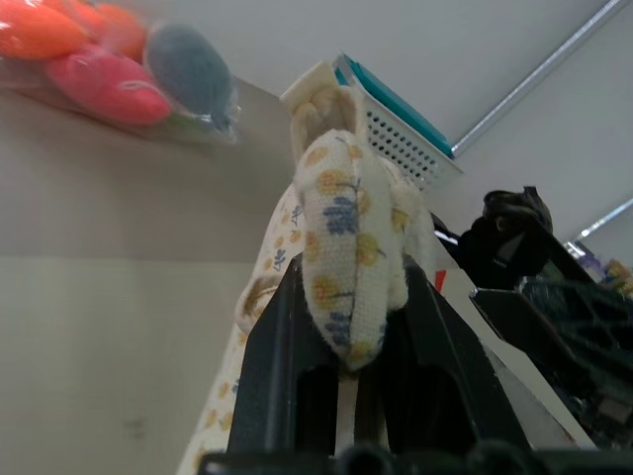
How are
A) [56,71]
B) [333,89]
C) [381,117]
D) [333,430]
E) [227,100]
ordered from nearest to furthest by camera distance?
[333,430] < [333,89] < [56,71] < [227,100] < [381,117]

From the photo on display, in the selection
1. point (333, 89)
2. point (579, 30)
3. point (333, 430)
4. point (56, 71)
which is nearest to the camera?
point (333, 430)

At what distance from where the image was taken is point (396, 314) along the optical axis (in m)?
0.068

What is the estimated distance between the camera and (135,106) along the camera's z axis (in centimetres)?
32.5

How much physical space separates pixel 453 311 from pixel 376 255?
0.061 feet

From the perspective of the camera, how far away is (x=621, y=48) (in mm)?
891

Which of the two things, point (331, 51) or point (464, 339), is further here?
point (331, 51)

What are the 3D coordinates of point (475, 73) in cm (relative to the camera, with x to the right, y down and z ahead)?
(34.3, -35.6, 83.4)

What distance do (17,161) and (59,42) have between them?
0.095m

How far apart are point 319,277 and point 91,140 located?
0.321 meters

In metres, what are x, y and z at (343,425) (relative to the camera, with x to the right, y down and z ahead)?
(0.005, 0.033, 0.069)

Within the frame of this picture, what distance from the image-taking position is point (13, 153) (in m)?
0.250

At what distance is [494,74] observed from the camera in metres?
0.853

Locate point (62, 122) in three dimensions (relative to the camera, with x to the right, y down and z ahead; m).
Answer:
(-0.198, -0.091, 0.301)

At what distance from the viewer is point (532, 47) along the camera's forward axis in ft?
2.769

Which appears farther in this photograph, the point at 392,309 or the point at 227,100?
the point at 227,100

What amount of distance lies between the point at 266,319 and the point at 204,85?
34.7 centimetres

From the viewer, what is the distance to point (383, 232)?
64 mm

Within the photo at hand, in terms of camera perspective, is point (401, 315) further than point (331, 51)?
No

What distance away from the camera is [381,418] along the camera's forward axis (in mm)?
70

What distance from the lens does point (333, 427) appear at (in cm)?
6.0

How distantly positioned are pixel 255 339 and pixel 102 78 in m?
0.317

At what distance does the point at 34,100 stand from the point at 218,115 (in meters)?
0.150
